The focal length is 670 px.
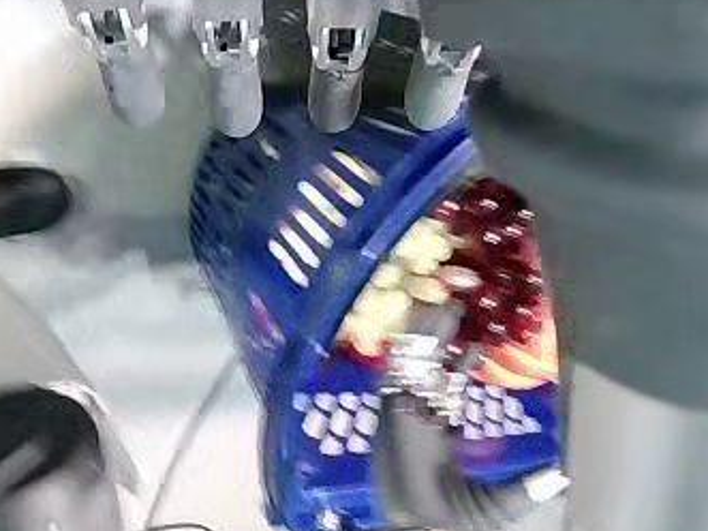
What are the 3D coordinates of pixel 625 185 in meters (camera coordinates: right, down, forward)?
(0.023, -0.007, 0.060)

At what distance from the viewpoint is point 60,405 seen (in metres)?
0.303

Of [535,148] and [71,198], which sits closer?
[535,148]

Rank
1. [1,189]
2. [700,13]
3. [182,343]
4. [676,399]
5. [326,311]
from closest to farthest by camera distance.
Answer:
[700,13]
[676,399]
[326,311]
[1,189]
[182,343]

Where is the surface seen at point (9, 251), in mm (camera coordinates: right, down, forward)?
(-324, -13, 600)

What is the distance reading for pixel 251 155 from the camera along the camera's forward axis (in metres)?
0.481

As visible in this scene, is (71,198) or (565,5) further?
(71,198)

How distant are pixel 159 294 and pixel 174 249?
5.6cm

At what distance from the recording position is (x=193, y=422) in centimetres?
83.0

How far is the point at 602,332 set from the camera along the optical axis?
0.260 feet

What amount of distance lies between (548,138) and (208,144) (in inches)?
20.69

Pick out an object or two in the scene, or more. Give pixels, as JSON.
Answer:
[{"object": "basket", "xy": [311, 266]}]

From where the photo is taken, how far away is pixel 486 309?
583 mm

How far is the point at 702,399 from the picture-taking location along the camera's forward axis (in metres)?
0.075

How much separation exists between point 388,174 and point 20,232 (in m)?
0.368

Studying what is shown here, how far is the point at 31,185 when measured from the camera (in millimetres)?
542

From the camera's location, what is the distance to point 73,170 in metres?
0.595

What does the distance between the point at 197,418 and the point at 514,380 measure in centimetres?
40.7
